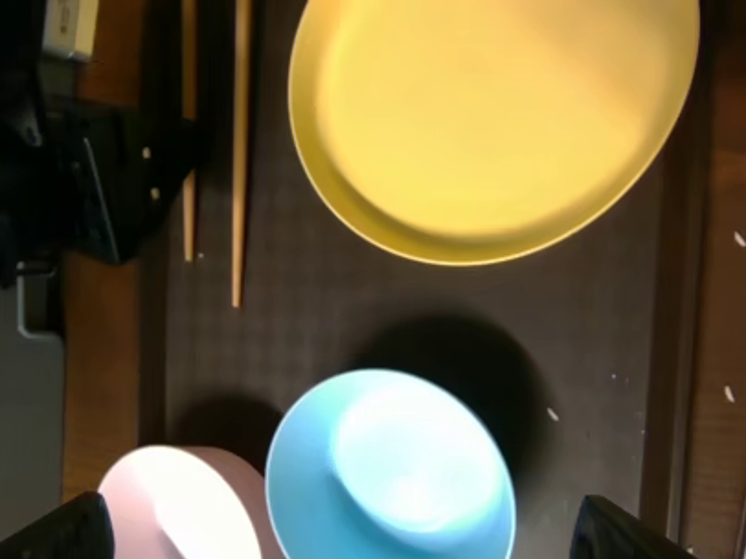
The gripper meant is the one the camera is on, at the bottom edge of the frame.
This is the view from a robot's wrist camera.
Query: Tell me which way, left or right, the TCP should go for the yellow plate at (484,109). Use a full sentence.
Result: To line up with the yellow plate at (484,109), the gripper must shift right.
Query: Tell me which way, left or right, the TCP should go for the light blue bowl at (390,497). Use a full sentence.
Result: To line up with the light blue bowl at (390,497), the gripper must shift right.
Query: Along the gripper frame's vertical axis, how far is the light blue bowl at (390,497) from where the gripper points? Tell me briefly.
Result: Go 141 mm down.
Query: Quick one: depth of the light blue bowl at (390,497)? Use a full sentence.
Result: The depth of the light blue bowl at (390,497) is 316 mm.
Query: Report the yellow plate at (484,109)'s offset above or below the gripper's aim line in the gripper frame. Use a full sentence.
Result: The TCP, moving up or down in the tool frame to center on the yellow plate at (484,109), needs to go 48 mm up.
